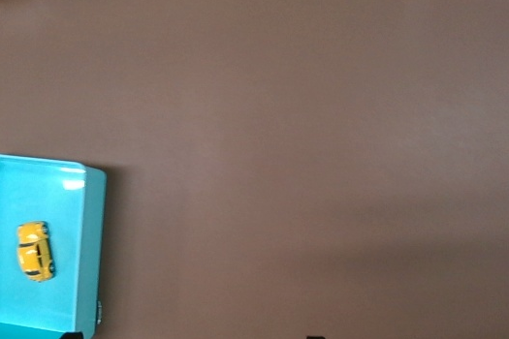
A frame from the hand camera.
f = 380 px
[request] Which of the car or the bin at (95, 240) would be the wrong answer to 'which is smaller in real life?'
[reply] the bin
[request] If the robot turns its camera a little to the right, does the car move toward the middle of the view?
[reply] no
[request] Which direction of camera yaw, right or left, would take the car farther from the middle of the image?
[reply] right
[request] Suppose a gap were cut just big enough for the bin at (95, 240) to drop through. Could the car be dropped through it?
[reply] yes
